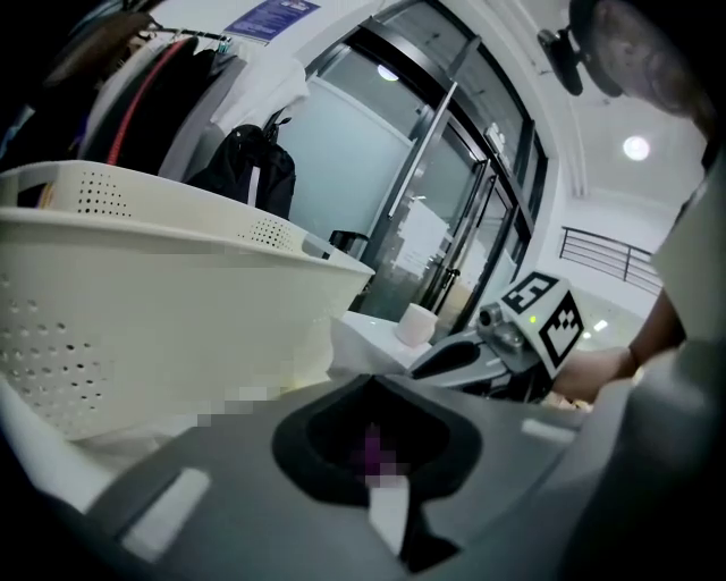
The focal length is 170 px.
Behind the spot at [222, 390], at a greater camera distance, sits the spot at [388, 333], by 33.0 centimetres.
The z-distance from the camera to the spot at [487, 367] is 13.0 centimetres.
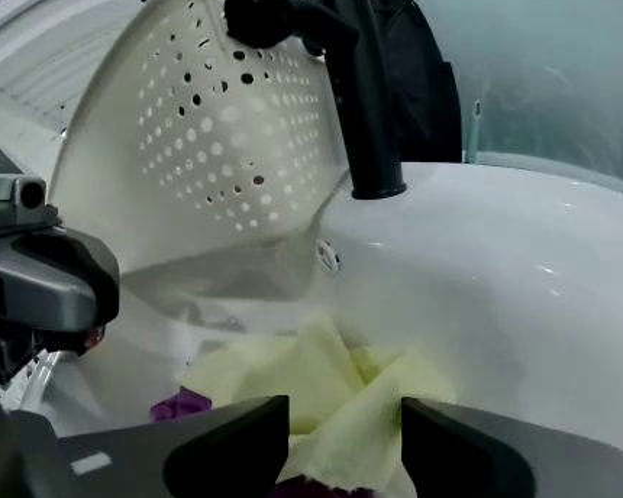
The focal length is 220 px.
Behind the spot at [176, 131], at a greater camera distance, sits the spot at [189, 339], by 14.9 centimetres.
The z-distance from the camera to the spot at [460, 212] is 11.5 centimetres.
